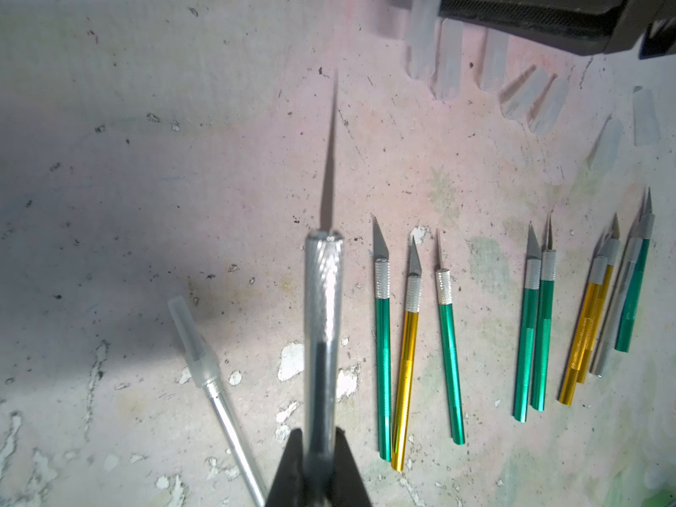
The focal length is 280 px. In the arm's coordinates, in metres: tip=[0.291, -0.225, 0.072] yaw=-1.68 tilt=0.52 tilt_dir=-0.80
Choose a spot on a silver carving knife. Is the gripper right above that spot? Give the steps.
Silver carving knife: pixel (323, 298)
Where the gripper would land: (278, 363)
Offset right in the picture ≈ -0.004 m
Offset up in the picture ≈ 0.044 m
Picture right, in the arm's axes = (cos(yaw), sin(yaw)) = (cos(-1.68), sin(-1.68)) = (-0.109, -0.994)
Picture up, in the arm's axes = (-sin(yaw), cos(yaw)) = (0.994, -0.109)
Move = offset right · picture right + offset up · picture up = -0.004 · (-0.109, -0.994) + 0.044 · (0.994, -0.109) = (0.044, -0.001) m
Goal = tip + move = (0.291, -0.225) + (0.044, -0.001) = (0.335, -0.226) m
Length of the move = √(0.044² + (-0.001)²) = 0.044 m
Lined up (within 0.02 m)? 0.044 ≥ 0.02, so no
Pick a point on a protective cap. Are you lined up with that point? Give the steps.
Protective cap: pixel (192, 342)
Where the gripper would land: (278, 363)
Offset right in the picture ≈ -0.041 m
Offset up in the picture ≈ 0.015 m
Picture right, in the arm's axes = (cos(yaw), sin(yaw)) = (cos(-1.68), sin(-1.68)) = (-0.109, -0.994)
Picture up, in the arm's axes = (-sin(yaw), cos(yaw)) = (0.994, -0.109)
Move = offset right · picture right + offset up · picture up = -0.041 · (-0.109, -0.994) + 0.015 · (0.994, -0.109) = (0.019, 0.039) m
Goal = tip + move = (0.291, -0.225) + (0.019, 0.039) = (0.310, -0.186) m
Length of the move = √(0.019² + 0.039²) = 0.043 m
Lined up (within 0.02 m)? 0.043 ≥ 0.02, so no
